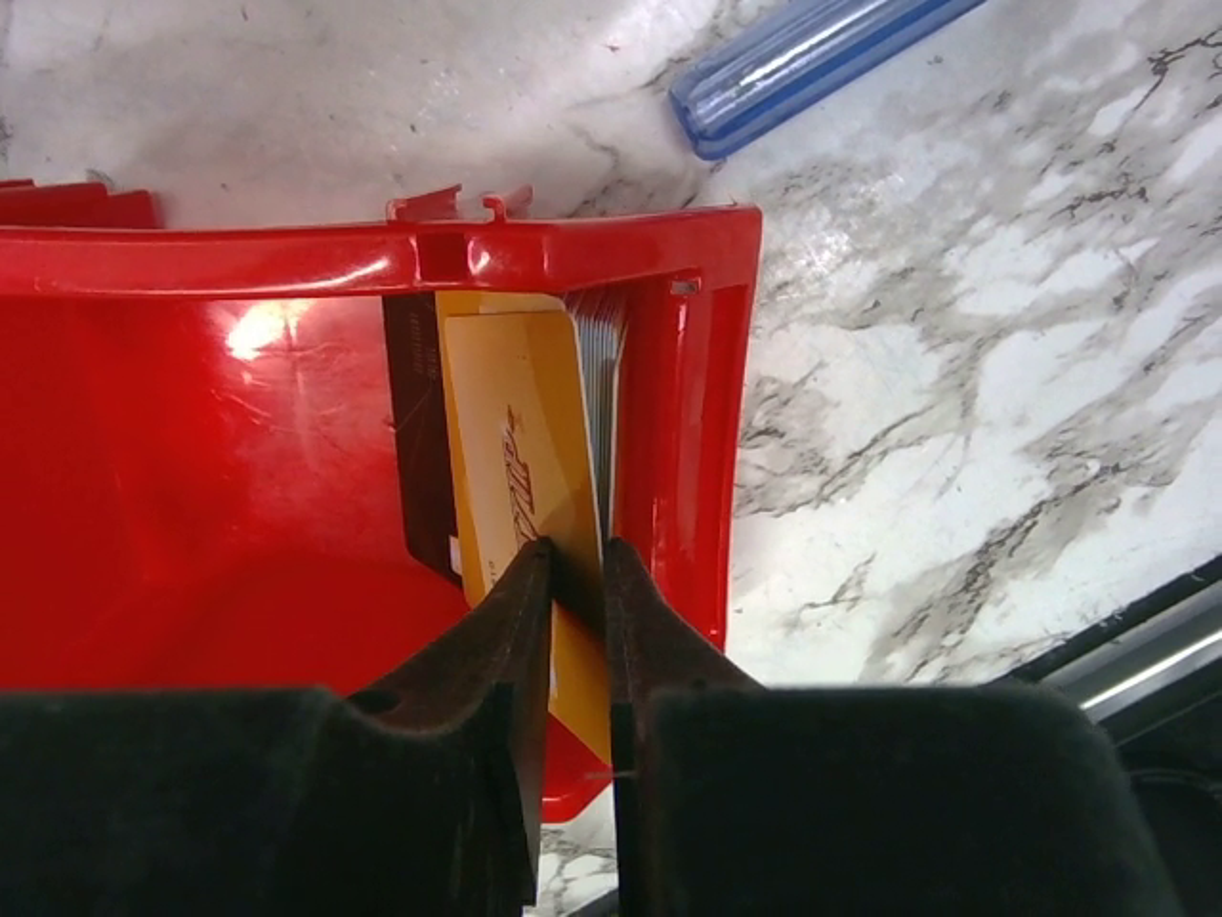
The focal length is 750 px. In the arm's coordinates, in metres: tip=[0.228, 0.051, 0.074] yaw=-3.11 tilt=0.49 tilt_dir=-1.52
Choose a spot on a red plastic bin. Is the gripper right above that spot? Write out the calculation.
Red plastic bin: at (201, 535)
Spot straight below the gripper: (587, 562)
Offset right in the image ≈ -0.115 m
Offset up in the image ≈ -0.023 m (measured parallel to the ground, though from here the point appears above the landing spot)
Image right, in the arm's axes = (cos(yaw), sin(yaw)) = (cos(-3.11), sin(-3.11)) = (-1.000, -0.032)
Image up, in the arm's axes = (-sin(yaw), cos(yaw)) = (0.032, -1.000)
Move = offset right × image right + offset up × image up = -0.115 × (-1.000, -0.032) + (-0.023) × (0.032, -1.000) = (0.114, 0.027) m
New position = tip + move = (0.228, 0.051) + (0.114, 0.027) = (0.342, 0.078) m
Distance to move = √(0.114² + 0.027²) = 0.117 m
Lined up (within 0.02 m)? 0.117 ≥ 0.02, so no
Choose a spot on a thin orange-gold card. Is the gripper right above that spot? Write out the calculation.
Thin orange-gold card: at (520, 430)
Spot straight below the gripper: (587, 562)
Offset right in the image ≈ -0.012 m
Offset up in the image ≈ 0.025 m
Image right, in the arm's axes = (cos(yaw), sin(yaw)) = (cos(-3.11), sin(-3.11)) = (-1.000, -0.032)
Image up, in the arm's axes = (-sin(yaw), cos(yaw)) = (0.032, -1.000)
Move = offset right × image right + offset up × image up = -0.012 × (-1.000, -0.032) + 0.025 × (0.032, -1.000) = (0.013, -0.025) m
New position = tip + move = (0.228, 0.051) + (0.013, -0.025) = (0.241, 0.026) m
Distance to move = √(0.013² + (-0.025)²) = 0.028 m
Lined up (within 0.02 m)? 0.028 ≥ 0.02, so no
